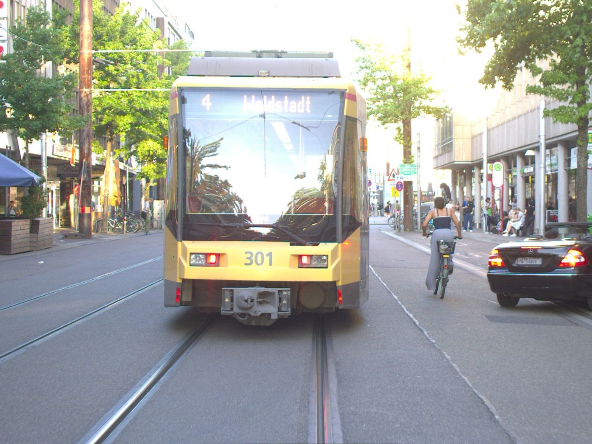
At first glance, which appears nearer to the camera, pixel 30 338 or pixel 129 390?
pixel 129 390

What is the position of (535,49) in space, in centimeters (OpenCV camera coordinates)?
(504, -361, 2661)

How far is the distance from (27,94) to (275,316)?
30.5 metres

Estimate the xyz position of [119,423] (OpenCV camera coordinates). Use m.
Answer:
(-1.26, 1.43, 9.07)

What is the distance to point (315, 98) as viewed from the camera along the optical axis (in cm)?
1445

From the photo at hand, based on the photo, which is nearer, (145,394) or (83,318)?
(145,394)

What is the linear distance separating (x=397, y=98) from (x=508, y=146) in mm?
9975

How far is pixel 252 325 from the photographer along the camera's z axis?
13.8 meters

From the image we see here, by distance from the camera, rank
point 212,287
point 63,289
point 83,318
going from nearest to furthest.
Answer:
point 212,287
point 83,318
point 63,289

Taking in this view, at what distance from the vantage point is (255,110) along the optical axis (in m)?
14.4

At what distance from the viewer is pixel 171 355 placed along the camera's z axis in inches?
503

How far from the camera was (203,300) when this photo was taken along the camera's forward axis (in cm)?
1484

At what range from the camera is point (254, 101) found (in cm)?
1447

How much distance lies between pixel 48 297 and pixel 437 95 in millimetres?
53050

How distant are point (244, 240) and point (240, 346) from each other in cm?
118

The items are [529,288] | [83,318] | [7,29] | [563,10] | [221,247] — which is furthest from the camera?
[7,29]

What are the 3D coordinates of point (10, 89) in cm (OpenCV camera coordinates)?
(-963, -443, 4283)

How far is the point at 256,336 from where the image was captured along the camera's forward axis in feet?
47.2

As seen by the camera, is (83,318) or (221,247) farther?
(83,318)

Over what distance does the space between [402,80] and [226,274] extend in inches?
2318

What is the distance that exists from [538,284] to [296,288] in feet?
18.3

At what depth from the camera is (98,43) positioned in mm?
50408

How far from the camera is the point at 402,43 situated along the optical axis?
6995 cm
